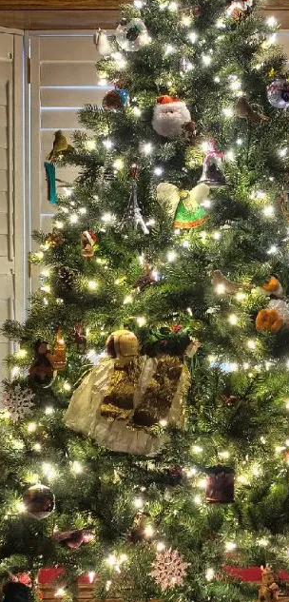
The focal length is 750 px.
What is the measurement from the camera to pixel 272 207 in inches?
83.1

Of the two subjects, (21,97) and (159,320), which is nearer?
(159,320)

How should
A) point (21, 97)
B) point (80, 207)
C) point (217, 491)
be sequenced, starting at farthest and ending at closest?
point (21, 97)
point (80, 207)
point (217, 491)

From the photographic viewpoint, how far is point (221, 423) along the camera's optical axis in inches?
75.8

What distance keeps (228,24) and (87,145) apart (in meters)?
0.54

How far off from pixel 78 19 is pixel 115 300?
1.66 metres

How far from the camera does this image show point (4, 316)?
3050 mm

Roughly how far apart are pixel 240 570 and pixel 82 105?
78.0 inches

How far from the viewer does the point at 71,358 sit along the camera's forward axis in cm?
217

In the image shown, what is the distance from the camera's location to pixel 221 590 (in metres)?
1.93

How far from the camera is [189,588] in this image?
77.2 inches

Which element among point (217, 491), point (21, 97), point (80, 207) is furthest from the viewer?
point (21, 97)

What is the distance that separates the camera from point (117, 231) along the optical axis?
6.88 feet

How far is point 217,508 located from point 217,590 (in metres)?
0.21

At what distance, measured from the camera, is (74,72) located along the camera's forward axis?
3.18 metres

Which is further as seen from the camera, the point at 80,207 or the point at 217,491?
the point at 80,207

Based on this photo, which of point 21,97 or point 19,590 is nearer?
point 19,590

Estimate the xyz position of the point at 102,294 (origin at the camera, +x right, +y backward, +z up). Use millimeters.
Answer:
(-115, -2063, 18)

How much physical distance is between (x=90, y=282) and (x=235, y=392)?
50 centimetres

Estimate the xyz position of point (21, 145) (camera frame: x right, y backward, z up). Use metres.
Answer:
(-0.50, -3.12, 0.64)

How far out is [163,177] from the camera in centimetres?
219

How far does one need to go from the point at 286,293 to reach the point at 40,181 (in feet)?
4.54

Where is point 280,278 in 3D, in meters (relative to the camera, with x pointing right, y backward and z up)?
(0.38, -2.08, 0.06)
